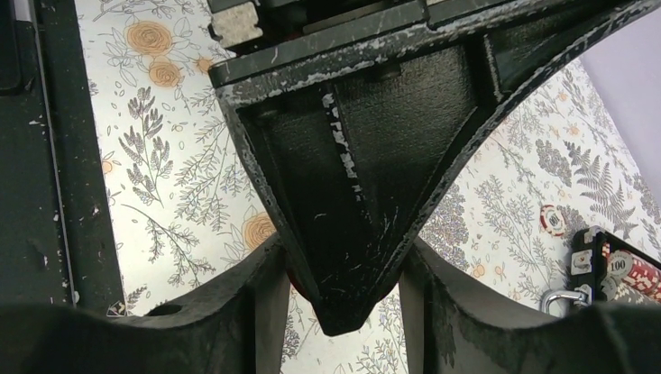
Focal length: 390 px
1. Let me know the depth of the point at (x=50, y=195).
29.5 cm.
2. distance camera the point at (x=487, y=268)
41.0 cm.
3. in the picture how much farther away the point at (x=556, y=166) is than the point at (x=224, y=200)
17.4 cm.
4. For this photo, is the point at (x=435, y=309) or the point at (x=143, y=241) closer to the camera?
The point at (x=435, y=309).
5. need distance the point at (x=487, y=268) to the point at (x=143, y=241)
33.2 cm.
